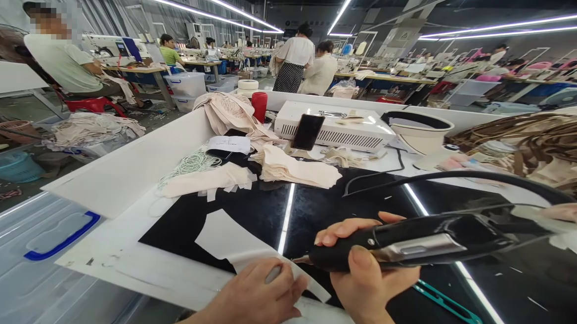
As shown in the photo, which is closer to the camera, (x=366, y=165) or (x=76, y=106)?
(x=366, y=165)

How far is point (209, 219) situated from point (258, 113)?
54.6cm

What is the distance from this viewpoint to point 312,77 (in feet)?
7.472

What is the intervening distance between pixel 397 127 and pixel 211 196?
68.9 centimetres

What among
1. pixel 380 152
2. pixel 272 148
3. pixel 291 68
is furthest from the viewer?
pixel 291 68

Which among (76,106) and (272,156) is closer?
(272,156)

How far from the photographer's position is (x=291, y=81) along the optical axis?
2.090 meters

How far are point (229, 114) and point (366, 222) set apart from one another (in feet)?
1.634

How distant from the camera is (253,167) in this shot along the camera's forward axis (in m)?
0.489

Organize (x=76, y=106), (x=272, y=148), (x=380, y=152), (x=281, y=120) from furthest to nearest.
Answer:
(x=76, y=106) → (x=380, y=152) → (x=281, y=120) → (x=272, y=148)

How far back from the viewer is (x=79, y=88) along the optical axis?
3.612 feet

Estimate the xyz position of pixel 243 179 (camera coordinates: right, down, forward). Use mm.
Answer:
(-118, 59, 381)

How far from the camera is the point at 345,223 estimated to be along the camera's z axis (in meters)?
0.188

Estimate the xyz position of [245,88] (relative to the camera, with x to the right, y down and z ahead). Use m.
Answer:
(-0.187, -0.425, 0.639)

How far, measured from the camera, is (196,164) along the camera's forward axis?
404 mm

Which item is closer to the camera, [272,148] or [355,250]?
[355,250]

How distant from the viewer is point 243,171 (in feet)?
1.294

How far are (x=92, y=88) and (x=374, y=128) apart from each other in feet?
8.202

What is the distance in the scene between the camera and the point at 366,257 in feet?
0.471

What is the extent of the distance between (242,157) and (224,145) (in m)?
0.077

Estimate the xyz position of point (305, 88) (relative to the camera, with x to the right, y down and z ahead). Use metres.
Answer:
(0.223, -1.428, 2.339)

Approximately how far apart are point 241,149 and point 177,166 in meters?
0.201

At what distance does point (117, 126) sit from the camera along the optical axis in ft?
3.267
